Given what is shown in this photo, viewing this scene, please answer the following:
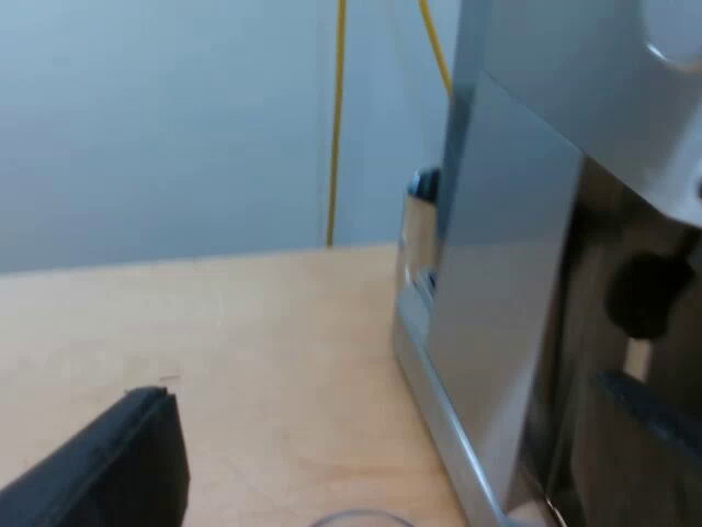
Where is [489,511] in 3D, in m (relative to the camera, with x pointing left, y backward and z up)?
(-0.059, -0.305, -0.105)

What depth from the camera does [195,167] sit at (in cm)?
98.5

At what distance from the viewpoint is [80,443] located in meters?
0.094

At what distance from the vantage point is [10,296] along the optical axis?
0.493 metres

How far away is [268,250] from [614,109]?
0.926 metres

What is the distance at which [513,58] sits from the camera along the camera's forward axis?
259mm

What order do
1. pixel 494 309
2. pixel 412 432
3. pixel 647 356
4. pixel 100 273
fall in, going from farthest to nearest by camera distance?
pixel 100 273 > pixel 412 432 > pixel 494 309 > pixel 647 356

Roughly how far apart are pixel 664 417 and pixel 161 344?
0.404 m

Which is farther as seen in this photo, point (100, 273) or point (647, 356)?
point (100, 273)

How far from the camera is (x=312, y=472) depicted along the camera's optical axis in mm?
373

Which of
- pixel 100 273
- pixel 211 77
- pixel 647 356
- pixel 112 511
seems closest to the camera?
pixel 112 511

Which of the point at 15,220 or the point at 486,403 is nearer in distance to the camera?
the point at 486,403

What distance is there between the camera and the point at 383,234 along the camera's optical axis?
1.135 meters

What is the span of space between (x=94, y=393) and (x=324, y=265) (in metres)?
0.206

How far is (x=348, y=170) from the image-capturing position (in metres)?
1.049

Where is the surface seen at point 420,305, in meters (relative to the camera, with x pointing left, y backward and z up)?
(-0.038, -0.415, -0.016)

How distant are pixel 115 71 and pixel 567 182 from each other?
2.641ft

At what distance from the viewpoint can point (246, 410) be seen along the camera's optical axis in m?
0.410

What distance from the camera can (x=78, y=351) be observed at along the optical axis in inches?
17.61

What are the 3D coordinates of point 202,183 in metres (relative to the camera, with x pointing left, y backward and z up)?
(0.237, -1.002, 0.145)

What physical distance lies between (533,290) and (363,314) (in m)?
0.248

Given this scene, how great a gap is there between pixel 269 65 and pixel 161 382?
622 millimetres

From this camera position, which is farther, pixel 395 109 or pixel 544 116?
pixel 395 109
